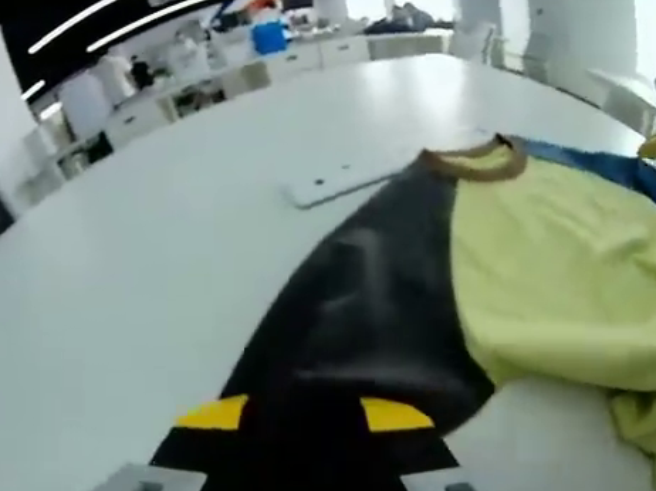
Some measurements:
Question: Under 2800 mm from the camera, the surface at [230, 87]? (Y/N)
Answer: N

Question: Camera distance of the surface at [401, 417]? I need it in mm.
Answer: 89

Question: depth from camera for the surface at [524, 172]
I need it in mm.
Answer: 247

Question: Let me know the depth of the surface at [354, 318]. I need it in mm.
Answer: 147

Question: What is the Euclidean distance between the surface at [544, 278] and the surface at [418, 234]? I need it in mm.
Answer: 94

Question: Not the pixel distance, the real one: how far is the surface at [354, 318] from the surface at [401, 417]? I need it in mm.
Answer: 63

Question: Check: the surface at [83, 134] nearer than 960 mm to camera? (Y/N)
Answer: N

